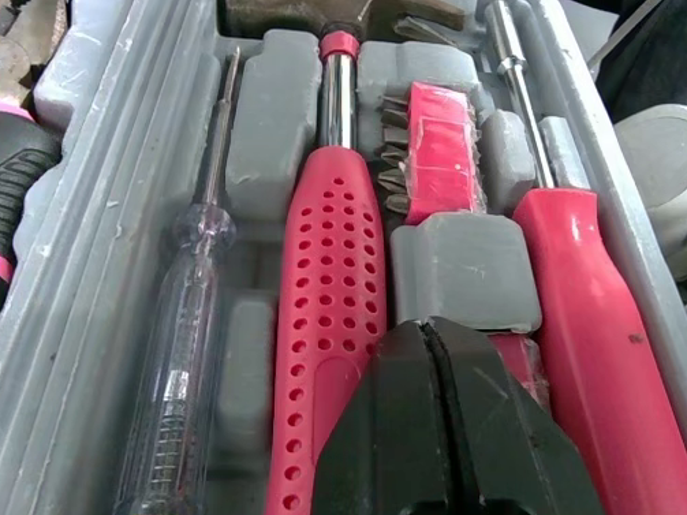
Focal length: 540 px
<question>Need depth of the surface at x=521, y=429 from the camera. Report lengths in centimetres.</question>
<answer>6.3</answer>
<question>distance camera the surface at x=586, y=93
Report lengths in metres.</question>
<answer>0.150</answer>
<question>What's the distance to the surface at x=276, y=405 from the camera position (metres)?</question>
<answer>0.088</answer>
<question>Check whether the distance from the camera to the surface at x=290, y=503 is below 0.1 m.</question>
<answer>Yes</answer>
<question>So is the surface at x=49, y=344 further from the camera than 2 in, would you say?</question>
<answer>Yes</answer>
